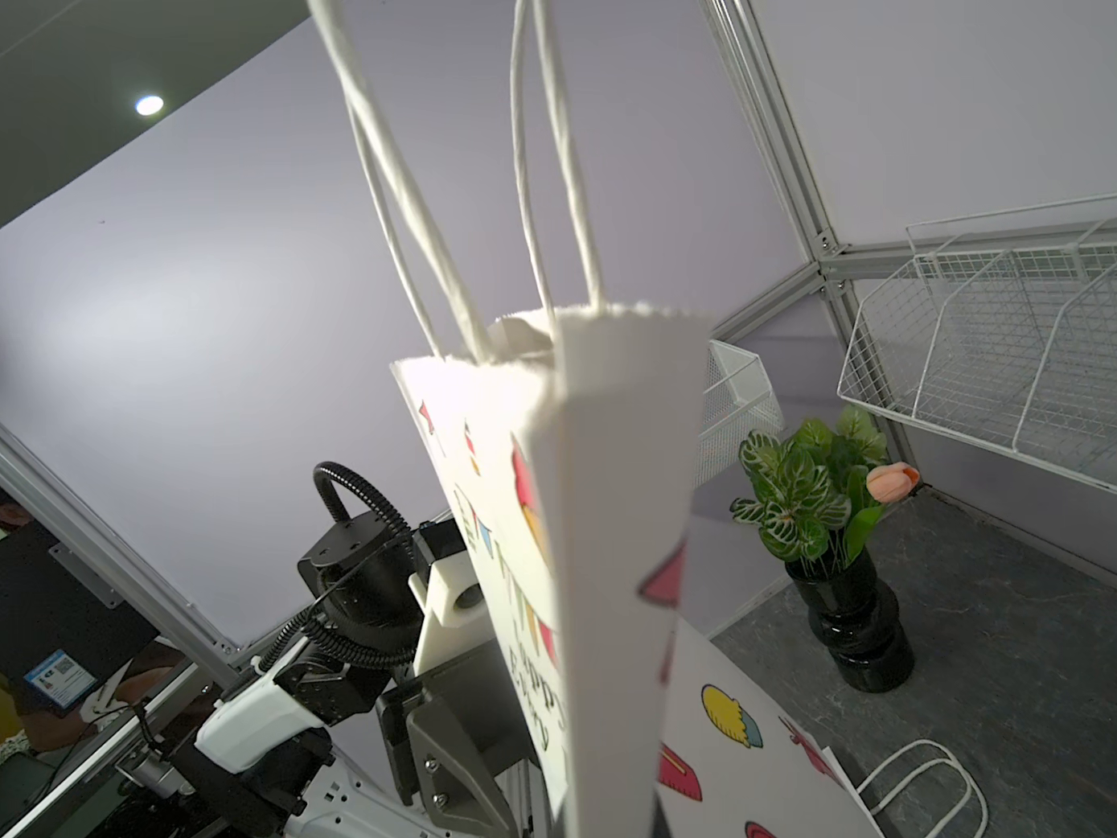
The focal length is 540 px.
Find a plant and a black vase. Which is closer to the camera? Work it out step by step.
Plant: pixel (817, 511), depth ≈ 55.4 cm
Black vase: pixel (854, 608), depth ≈ 61.0 cm
Depths: 55.4 < 61.0
Closer: plant
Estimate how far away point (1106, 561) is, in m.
0.622
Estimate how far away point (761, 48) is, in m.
0.669
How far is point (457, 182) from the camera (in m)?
0.676
